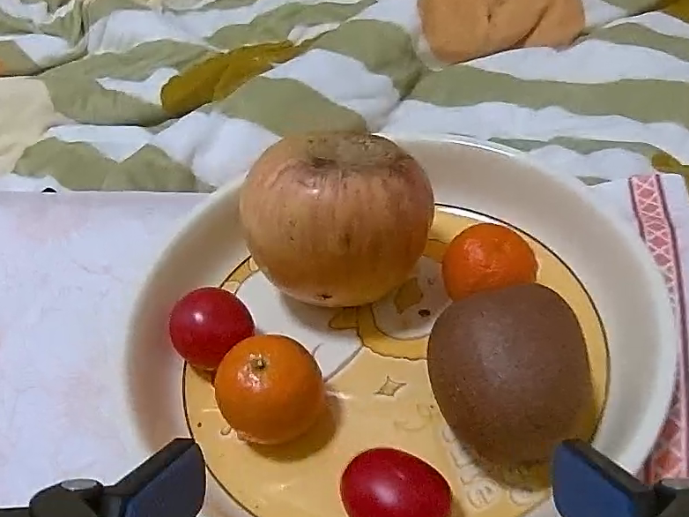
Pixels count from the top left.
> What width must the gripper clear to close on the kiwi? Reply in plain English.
5.1cm or so.
